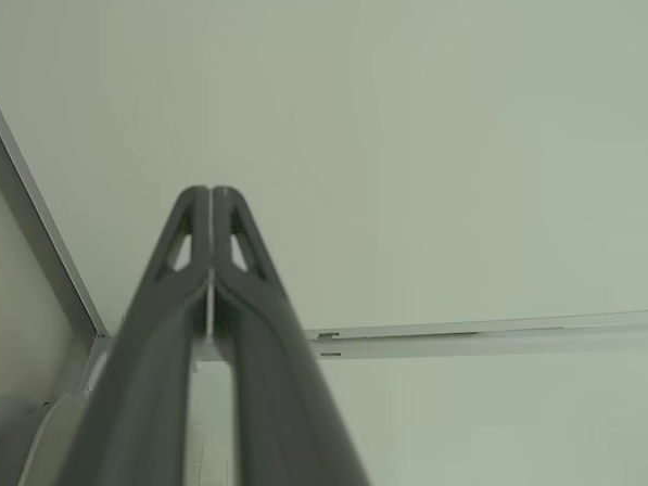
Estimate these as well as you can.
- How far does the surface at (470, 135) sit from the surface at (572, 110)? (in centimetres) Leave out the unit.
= 11.1
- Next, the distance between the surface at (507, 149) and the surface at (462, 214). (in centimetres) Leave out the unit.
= 11.1
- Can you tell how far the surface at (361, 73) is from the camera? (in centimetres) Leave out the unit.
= 63.8
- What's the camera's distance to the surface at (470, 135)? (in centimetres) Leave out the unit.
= 70.0
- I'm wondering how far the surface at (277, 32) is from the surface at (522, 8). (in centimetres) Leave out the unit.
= 25.9
